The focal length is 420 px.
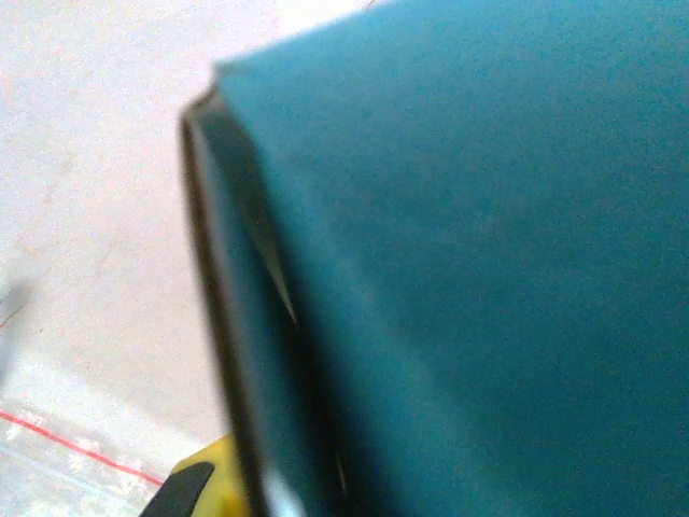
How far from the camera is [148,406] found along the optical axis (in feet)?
0.454

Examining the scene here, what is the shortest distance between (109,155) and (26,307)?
0.072 meters

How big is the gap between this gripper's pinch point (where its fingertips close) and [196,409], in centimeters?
6.8

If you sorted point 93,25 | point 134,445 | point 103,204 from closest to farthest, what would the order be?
point 134,445 < point 103,204 < point 93,25

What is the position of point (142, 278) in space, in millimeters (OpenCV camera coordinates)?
(-77, 8, 159)

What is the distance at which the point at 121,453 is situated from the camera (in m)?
0.132

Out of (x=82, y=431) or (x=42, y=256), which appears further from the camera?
(x=42, y=256)

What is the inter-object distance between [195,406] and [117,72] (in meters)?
0.173

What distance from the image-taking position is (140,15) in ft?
0.759

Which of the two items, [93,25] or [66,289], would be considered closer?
[66,289]

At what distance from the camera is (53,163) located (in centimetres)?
18.6

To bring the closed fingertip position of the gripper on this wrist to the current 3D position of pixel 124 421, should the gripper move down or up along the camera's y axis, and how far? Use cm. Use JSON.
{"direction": "down", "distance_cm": 1.8}

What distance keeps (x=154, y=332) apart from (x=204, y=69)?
135mm

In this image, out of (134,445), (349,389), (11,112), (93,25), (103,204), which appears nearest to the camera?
(349,389)

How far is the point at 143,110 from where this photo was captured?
7.83 inches

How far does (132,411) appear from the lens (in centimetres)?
13.8

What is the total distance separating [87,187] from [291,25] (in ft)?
0.431

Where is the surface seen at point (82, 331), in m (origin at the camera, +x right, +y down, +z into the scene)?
(-0.094, 0.026, 0.151)

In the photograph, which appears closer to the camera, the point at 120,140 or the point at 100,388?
the point at 100,388

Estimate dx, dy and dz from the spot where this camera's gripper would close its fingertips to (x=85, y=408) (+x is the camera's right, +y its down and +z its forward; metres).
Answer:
(-0.087, 0.015, 0.045)

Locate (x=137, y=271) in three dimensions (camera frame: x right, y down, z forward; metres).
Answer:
(-0.079, 0.005, 0.161)

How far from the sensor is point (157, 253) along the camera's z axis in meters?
0.164

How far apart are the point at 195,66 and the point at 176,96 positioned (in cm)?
2.2

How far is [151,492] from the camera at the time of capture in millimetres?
127

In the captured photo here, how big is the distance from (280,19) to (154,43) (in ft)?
0.221

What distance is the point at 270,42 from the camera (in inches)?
8.56
